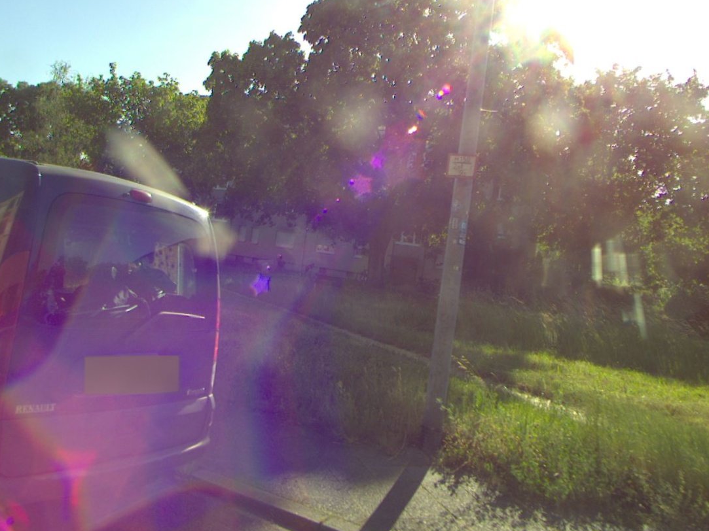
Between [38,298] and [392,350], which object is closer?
[38,298]

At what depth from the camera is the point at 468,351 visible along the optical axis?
10.6m

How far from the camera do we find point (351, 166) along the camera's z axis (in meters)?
25.5

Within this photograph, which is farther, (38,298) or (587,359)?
(587,359)

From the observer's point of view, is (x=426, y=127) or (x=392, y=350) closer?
(x=392, y=350)

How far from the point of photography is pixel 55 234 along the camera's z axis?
8.71ft

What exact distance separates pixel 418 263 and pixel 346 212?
2062cm

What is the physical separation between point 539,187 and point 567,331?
17479 mm

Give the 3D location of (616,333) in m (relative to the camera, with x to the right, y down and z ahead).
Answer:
(5.18, 1.30, 13.55)

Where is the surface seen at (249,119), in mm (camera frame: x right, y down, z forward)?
(-4224, -5630, 25384)

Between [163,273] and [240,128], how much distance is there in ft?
78.2

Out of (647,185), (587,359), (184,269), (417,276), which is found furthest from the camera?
(417,276)

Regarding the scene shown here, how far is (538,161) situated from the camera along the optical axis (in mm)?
24897

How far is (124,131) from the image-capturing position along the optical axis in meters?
37.0

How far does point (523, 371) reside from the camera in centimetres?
970

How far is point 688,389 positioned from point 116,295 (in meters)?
9.69

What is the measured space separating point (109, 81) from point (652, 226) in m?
34.5

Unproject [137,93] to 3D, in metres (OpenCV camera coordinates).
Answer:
(-13.32, -10.23, 38.34)

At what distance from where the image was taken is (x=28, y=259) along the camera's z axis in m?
2.54

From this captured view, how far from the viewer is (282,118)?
24725mm

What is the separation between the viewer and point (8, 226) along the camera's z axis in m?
2.57

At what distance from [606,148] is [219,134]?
19.2 metres

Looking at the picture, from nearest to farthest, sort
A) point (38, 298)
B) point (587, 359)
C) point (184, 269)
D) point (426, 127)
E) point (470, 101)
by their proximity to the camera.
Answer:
point (38, 298) → point (184, 269) → point (470, 101) → point (587, 359) → point (426, 127)
